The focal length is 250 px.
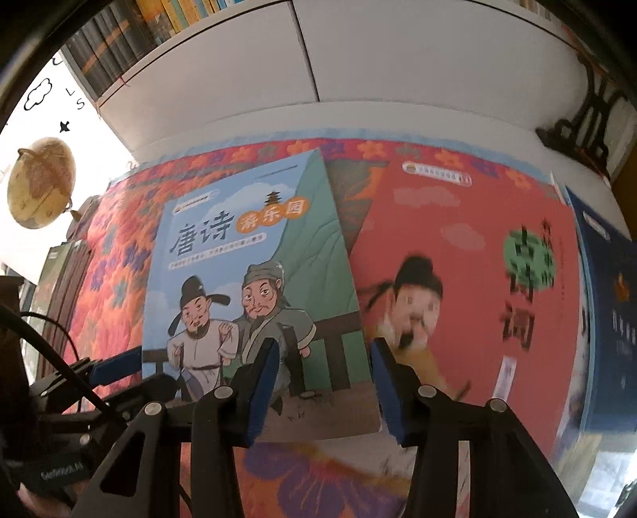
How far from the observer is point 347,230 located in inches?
6.30

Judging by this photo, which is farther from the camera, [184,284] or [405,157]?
[405,157]

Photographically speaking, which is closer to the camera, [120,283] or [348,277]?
[348,277]

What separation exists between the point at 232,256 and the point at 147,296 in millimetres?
90

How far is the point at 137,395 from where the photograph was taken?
0.10 meters

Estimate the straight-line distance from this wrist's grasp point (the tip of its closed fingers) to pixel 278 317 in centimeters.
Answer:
3.2

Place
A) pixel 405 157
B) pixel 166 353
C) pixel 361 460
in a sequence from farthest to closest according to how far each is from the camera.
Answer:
pixel 405 157, pixel 166 353, pixel 361 460

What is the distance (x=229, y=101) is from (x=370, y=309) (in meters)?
0.38

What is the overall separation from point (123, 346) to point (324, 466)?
0.19 m

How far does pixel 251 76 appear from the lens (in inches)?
9.74

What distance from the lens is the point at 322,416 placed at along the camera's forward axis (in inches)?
4.39

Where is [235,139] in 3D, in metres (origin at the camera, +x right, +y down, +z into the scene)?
(-0.113, -0.189, 0.271)

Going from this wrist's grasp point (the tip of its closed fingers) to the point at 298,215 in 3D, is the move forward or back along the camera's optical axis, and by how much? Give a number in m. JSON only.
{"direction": "forward", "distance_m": 0.036}

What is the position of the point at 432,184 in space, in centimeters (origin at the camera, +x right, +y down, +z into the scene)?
(8.2, -7.3, 15.8)

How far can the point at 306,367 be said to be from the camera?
12.2cm

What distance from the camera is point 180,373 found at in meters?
0.14

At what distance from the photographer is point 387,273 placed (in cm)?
14.0

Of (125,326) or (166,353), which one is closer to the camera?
(166,353)

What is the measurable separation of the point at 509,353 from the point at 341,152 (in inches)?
8.10

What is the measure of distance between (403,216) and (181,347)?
0.566 ft

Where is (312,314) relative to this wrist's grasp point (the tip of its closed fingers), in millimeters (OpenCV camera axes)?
(-6, -19, 4)

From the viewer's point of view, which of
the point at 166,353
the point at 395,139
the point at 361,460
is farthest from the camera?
the point at 395,139

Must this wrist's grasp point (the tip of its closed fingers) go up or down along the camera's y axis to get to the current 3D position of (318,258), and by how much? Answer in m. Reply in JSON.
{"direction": "up", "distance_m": 0.051}

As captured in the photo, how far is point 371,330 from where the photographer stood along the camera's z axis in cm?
12.9

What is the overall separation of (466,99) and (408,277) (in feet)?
0.91

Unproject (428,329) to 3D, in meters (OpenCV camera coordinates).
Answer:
(0.057, 0.025, 0.121)

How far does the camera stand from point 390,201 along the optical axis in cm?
16.1
